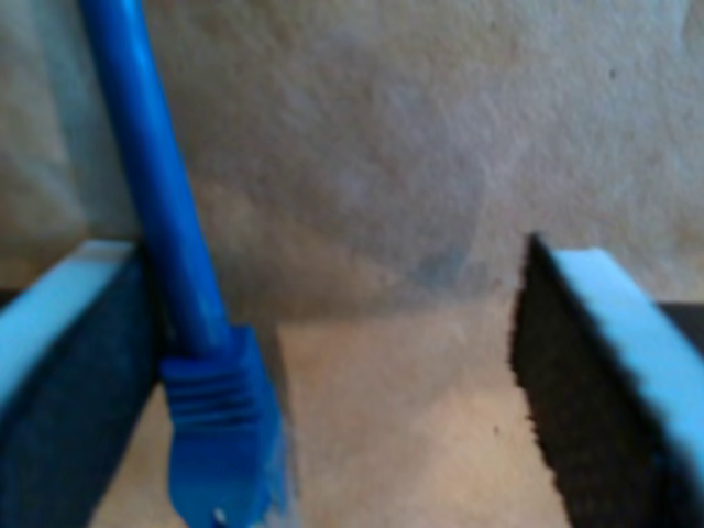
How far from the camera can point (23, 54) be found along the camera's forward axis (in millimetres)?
79

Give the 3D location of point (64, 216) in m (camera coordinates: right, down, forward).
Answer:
(-0.038, -0.006, 0.087)

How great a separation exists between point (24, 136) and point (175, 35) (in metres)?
0.022

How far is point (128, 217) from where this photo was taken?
0.089m

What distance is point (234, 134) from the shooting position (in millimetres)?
89

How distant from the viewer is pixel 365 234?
98 mm

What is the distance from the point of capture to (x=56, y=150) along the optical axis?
8.4 centimetres

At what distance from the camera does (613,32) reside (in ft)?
0.309

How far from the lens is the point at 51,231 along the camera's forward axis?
3.45 inches

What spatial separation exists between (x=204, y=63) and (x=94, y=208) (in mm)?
24

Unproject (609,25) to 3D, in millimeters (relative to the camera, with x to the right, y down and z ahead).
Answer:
(35, -33, 94)

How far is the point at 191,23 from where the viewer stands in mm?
83

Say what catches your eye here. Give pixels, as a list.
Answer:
- cable [182, 331]
